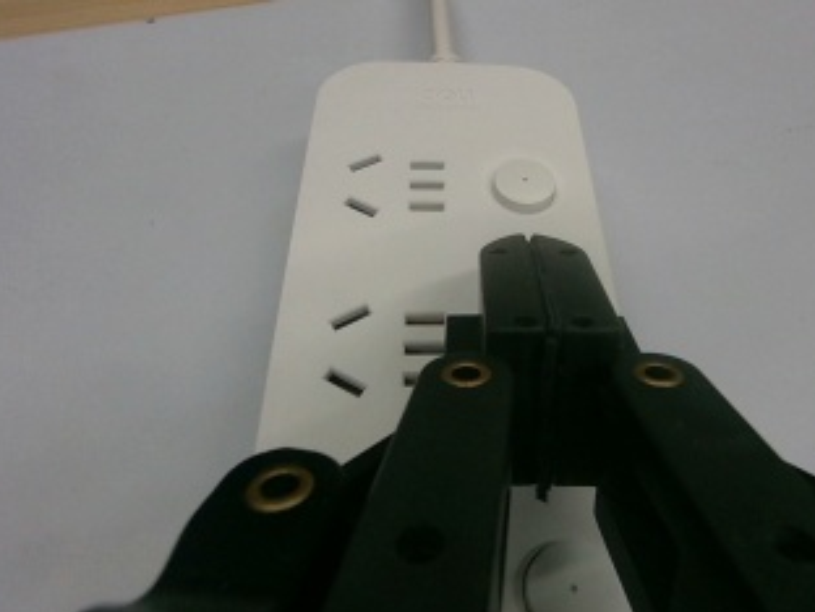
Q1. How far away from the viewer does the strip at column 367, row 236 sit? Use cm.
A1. Its depth is about 12.0 centimeters.

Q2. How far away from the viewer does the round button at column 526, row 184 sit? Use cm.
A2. Its depth is about 12.8 centimeters.

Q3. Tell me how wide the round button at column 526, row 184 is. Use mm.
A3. Probably around 14 millimeters.

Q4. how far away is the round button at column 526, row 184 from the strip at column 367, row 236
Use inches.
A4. Straight line: 1.5 inches.

